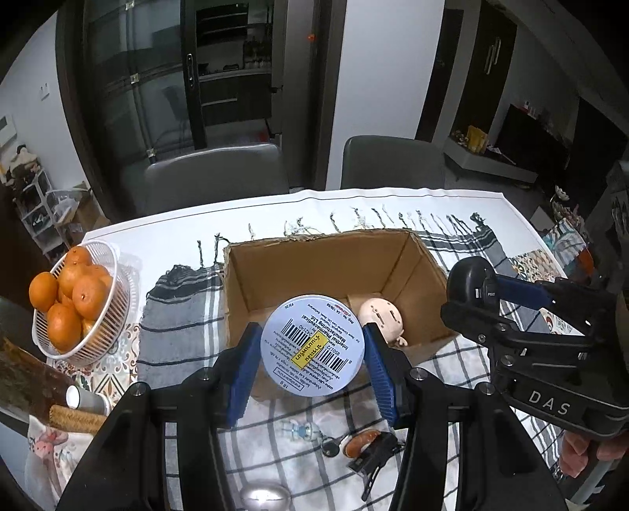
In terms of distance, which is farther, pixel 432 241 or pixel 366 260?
pixel 432 241

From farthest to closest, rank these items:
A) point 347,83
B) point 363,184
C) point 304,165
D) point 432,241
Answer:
point 304,165 > point 347,83 > point 363,184 > point 432,241

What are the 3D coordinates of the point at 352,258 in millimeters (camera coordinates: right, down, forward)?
(52, -12, 310)

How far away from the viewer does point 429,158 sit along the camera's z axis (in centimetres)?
64.5

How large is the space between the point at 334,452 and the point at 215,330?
24.7cm

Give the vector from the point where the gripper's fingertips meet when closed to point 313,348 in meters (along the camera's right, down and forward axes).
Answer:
(0.001, 0.000, -0.032)

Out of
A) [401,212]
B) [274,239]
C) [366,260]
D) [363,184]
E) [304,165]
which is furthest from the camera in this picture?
[304,165]

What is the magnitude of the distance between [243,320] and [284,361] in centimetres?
20.3

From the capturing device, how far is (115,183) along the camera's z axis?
1.158m

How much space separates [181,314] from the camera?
13.84 inches

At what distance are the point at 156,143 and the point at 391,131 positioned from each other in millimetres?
1457

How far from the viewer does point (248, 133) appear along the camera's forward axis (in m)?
2.456

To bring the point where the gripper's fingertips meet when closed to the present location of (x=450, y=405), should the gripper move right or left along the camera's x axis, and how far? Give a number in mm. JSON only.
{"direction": "right", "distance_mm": 44}

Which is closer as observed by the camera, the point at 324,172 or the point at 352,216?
the point at 352,216

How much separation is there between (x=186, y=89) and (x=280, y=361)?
1409mm

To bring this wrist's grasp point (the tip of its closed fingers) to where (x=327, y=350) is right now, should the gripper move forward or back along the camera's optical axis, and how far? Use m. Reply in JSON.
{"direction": "back", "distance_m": 0.032}

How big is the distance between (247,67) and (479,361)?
11.598 feet

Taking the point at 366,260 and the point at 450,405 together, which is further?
the point at 366,260

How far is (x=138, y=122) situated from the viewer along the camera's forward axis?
931mm

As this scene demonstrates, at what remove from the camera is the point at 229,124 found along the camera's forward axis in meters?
2.633

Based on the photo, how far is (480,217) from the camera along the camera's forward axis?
1.930ft

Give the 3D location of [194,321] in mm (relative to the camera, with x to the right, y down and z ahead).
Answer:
(-188, 86, 348)

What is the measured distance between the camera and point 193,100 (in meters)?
0.951

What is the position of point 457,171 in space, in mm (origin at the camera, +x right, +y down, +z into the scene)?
(1665, -1094, 2254)

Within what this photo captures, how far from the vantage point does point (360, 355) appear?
98 millimetres

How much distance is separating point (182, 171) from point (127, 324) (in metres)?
0.366

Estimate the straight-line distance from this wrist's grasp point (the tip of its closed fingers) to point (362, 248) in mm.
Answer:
188
